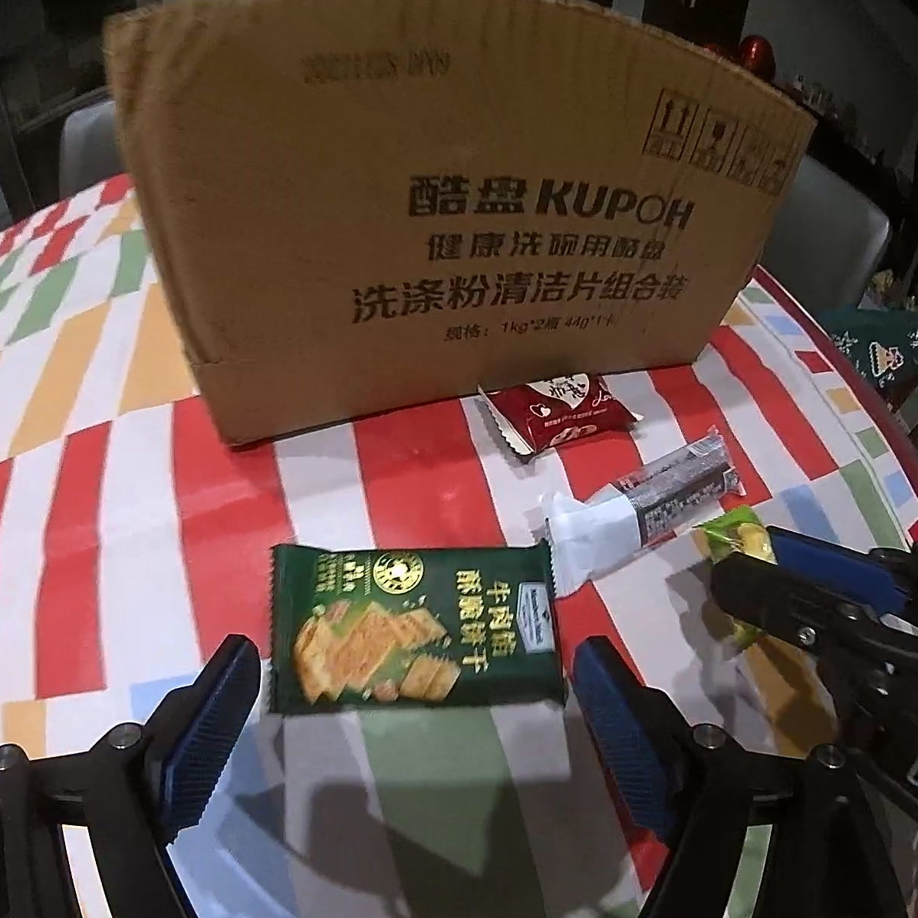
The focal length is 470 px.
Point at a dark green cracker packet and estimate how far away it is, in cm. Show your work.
Position in the image: (376, 626)
Edges: (272, 629), (555, 627)
Size in pixels = √((555 − 272)² + (629 − 627)²) = 283 px
Physical size ≈ 8.2 cm
Depth = focal length × physical size / size in pixels = 470 × 8.2 / 283 = 13.6 cm
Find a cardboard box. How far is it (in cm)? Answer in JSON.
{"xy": [398, 200], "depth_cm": 9.9}
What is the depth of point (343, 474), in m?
0.164
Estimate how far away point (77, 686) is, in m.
0.119
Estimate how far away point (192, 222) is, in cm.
8.6
